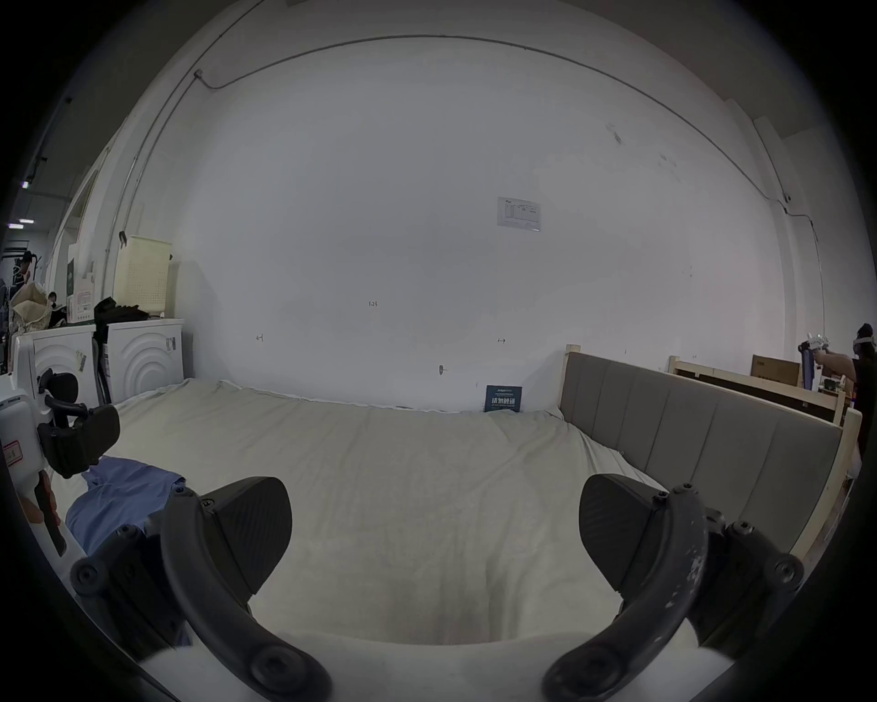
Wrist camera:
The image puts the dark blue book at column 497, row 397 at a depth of 48.0 inches.
